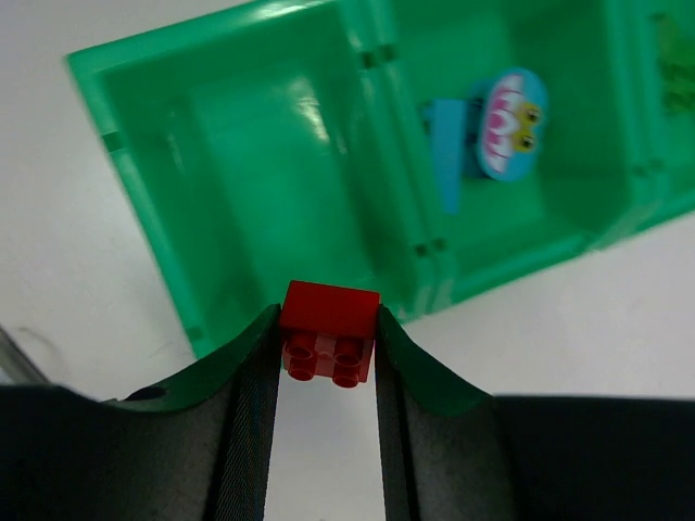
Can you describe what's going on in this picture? A gripper holds a small red toy brick near an empty green bin, with more green bins beside it on a pale surface.
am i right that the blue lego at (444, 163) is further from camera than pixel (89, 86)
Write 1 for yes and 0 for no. 1
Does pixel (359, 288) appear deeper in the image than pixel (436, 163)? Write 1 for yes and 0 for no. 1
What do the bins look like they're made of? Shiny plastic
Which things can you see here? I can see a gripper, a red toy brick, green bins, and blue toy pieces, one decorated with eyes, on a whitish surface.
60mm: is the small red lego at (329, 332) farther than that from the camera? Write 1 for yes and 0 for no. 1
